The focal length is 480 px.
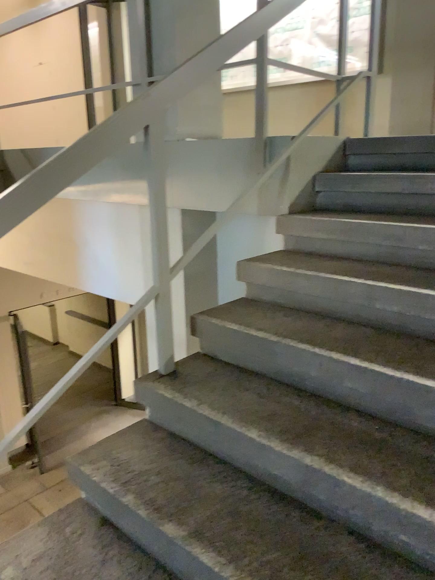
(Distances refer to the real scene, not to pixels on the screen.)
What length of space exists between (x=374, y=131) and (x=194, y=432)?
6.14 ft

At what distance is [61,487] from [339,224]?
55.8 inches

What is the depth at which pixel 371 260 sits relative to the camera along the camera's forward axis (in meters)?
1.92

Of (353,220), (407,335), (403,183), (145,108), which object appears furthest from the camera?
(403,183)

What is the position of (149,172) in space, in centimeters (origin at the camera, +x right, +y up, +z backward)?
(-22, 37, -158)

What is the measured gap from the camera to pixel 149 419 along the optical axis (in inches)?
66.7

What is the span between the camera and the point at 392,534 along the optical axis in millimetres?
1099

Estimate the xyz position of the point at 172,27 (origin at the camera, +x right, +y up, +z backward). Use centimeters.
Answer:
(-23, 136, -255)

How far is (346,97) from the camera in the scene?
249 cm

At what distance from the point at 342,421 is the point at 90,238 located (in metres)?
3.00

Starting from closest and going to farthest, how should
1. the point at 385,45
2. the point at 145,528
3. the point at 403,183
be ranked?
the point at 145,528 < the point at 403,183 < the point at 385,45

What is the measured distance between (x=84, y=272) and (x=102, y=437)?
2.55 metres

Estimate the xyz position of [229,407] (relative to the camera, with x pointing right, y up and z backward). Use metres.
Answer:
(0.04, -0.38, -1.48)

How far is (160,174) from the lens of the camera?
1597 millimetres

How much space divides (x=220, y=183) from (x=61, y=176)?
4.12ft

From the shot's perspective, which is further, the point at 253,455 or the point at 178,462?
the point at 178,462

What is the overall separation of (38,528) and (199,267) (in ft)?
5.72

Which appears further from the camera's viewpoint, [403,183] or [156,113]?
[403,183]

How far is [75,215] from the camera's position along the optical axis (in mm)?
3936

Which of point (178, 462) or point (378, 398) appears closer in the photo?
point (378, 398)

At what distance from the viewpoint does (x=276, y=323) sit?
174cm

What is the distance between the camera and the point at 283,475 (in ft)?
4.27

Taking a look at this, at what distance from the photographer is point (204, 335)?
182 cm
